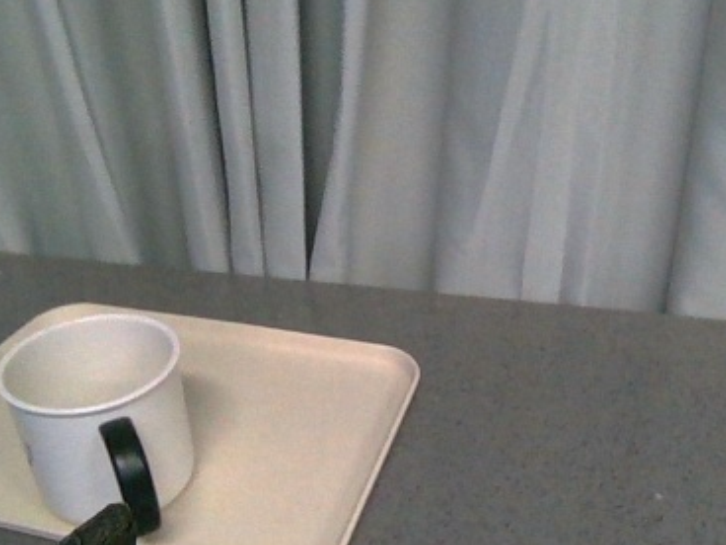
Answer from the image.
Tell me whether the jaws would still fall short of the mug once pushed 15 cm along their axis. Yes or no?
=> yes
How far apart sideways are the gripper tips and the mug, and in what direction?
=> 19.0 cm left, roughly.
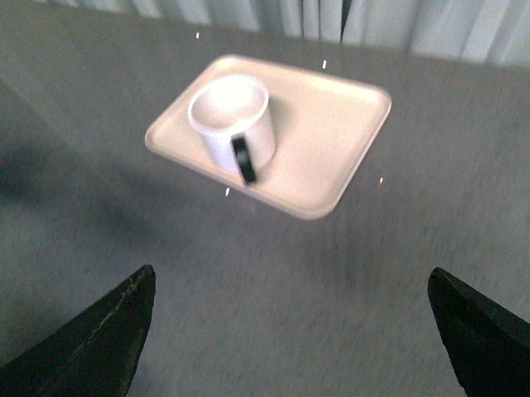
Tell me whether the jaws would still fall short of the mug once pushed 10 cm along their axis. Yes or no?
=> yes
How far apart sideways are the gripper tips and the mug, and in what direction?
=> 5.6 cm left, roughly.
